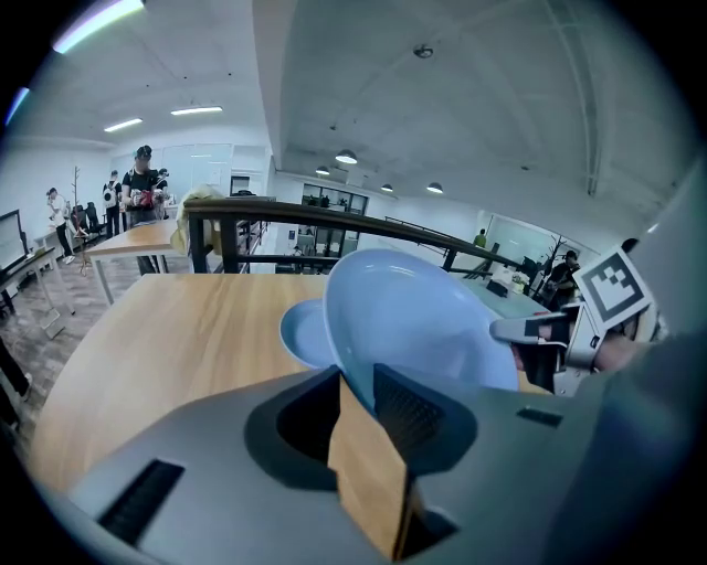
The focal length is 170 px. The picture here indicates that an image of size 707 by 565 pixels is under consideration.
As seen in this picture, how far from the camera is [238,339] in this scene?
1.017 feet

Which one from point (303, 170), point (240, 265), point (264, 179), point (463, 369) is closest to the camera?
point (463, 369)

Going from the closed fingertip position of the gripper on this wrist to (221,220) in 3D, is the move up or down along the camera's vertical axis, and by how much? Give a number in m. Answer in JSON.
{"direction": "up", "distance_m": 0.299}

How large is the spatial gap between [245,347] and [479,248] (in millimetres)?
1717

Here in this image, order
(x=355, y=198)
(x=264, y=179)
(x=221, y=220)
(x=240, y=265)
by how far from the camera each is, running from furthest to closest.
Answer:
(x=355, y=198) > (x=264, y=179) > (x=240, y=265) > (x=221, y=220)

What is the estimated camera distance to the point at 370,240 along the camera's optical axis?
302.83 inches

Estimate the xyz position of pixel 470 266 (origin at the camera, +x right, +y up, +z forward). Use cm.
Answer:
(311.2, 44.3, 388.8)

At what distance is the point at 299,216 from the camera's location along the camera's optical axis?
635 mm

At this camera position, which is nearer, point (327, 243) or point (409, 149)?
point (409, 149)

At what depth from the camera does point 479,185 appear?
389.9 centimetres

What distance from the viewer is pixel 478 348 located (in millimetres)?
165

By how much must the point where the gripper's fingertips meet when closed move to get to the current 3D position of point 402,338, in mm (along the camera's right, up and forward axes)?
(43, -4, 53)

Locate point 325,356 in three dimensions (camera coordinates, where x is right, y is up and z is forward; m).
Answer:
(-0.058, -0.155, 0.328)

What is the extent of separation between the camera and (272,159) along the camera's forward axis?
12.486 feet

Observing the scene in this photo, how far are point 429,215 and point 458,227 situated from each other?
1.289 meters

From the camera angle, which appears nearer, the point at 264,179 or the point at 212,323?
the point at 212,323

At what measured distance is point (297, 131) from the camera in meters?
3.756

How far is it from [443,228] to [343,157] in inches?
164.73

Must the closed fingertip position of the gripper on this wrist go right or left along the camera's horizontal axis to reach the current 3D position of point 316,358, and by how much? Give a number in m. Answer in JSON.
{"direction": "left", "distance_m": 0.083}

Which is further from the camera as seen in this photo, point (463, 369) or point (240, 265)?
point (240, 265)

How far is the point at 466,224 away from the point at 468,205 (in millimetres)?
655

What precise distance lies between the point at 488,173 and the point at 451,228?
218.1 centimetres

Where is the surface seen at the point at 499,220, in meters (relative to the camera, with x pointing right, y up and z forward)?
(4.695, 2.022, 4.111)

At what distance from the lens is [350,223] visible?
0.731 meters

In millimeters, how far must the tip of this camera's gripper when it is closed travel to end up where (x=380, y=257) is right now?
130

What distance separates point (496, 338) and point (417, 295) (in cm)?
11.7

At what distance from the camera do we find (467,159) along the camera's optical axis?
3.428 meters
